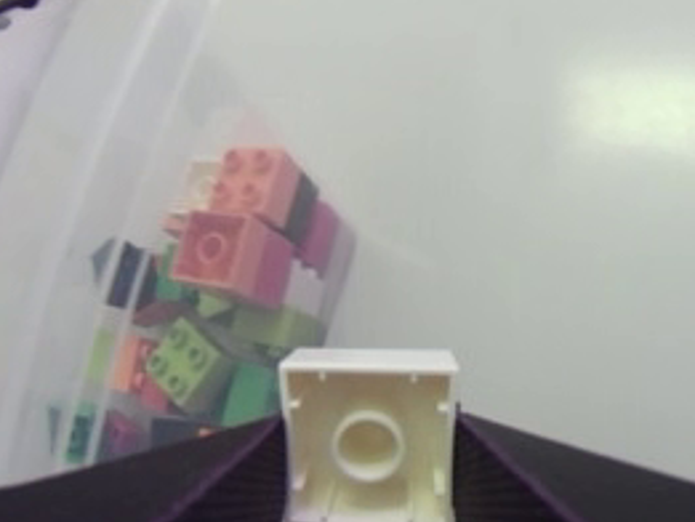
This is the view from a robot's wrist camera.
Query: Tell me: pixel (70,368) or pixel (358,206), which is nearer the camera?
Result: Pixel (70,368)
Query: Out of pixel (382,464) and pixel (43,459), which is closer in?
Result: Pixel (382,464)
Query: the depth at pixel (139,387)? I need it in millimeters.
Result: 177 millimeters
